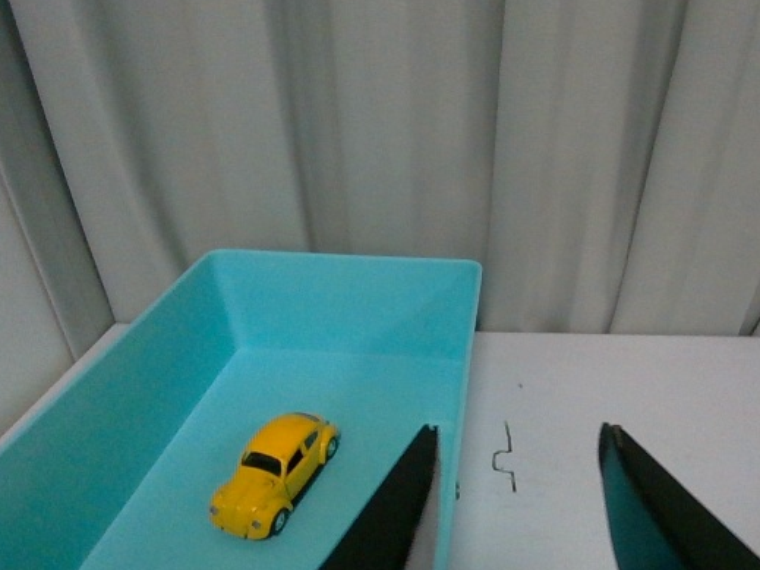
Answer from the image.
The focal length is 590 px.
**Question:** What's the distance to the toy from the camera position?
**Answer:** Approximately 398 millimeters.

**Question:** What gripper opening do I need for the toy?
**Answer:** Approximately 45 millimeters.

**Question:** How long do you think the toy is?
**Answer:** Approximately 93 millimeters.

